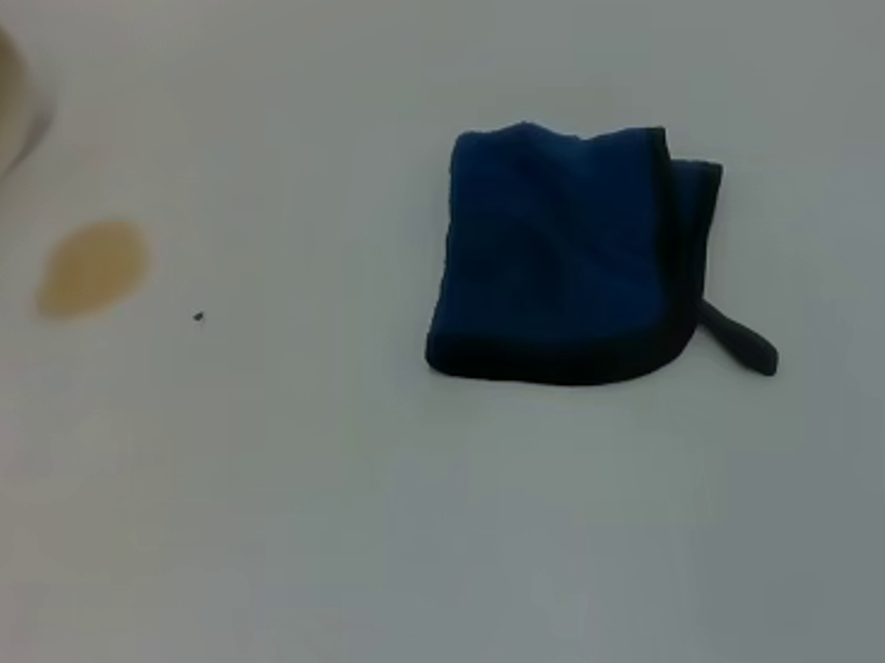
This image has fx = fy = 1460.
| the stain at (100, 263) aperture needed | 4.8cm |
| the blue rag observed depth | 59.1cm |
